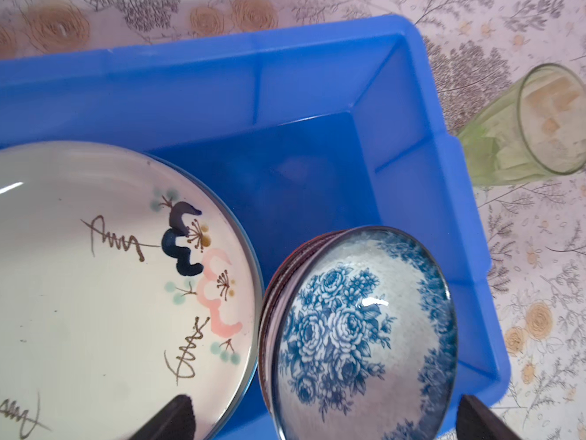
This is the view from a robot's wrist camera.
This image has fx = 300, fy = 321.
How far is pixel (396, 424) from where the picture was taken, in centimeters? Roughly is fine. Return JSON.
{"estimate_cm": 16}
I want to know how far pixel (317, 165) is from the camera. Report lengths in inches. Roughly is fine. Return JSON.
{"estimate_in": 11}
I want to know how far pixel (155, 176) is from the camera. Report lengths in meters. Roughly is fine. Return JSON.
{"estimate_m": 0.20}
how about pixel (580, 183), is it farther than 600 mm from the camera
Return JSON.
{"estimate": false}
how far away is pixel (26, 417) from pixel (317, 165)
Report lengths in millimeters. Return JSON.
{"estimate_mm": 253}
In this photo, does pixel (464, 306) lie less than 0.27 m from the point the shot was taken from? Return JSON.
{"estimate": true}
